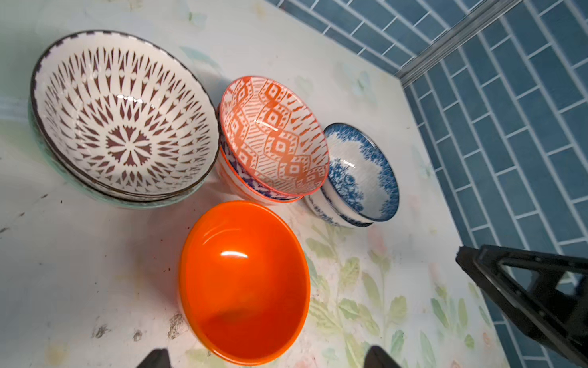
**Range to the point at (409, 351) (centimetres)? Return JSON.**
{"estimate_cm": 37.0}

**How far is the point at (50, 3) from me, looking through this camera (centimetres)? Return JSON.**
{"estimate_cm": 22.6}

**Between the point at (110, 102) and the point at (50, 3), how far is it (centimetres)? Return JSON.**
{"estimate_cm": 12.3}

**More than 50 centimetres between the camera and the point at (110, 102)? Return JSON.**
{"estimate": false}

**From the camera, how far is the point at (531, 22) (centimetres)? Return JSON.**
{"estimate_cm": 61.2}

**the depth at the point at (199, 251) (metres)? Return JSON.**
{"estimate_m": 0.198}

